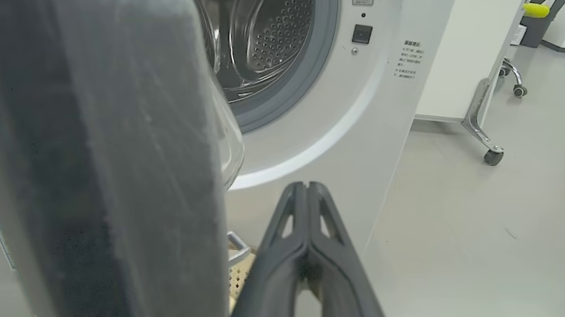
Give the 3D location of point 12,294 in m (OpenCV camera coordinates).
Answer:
(-0.423, 0.213, 0.601)

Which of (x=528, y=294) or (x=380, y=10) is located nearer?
(x=380, y=10)

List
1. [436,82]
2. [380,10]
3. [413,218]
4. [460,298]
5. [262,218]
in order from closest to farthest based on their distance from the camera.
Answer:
[380,10] → [262,218] → [460,298] → [413,218] → [436,82]

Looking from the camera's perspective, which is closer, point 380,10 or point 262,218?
point 380,10

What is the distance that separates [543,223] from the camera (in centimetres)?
90.8

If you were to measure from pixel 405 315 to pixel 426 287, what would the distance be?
0.283 feet

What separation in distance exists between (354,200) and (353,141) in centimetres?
10.4

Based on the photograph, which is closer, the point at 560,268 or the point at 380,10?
the point at 380,10

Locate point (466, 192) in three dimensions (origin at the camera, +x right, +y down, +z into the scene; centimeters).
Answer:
(49.8, 9.4, 98.2)

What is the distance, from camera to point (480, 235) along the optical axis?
0.843 meters

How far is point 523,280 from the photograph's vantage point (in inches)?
29.29

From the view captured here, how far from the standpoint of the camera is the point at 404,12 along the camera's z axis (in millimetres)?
388

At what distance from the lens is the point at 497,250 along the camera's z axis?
0.811 m

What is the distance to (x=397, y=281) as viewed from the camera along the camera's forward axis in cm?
70.7

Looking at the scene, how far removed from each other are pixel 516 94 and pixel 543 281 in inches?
50.11

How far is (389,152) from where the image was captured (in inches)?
19.39

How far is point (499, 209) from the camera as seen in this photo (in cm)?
93.6

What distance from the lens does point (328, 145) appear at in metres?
0.485

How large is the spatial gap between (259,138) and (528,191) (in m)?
0.911

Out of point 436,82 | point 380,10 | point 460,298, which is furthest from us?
point 436,82

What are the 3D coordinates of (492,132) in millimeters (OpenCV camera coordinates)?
(775, -95, 1317)

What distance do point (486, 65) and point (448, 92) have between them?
140mm

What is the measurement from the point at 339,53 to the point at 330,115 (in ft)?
0.269
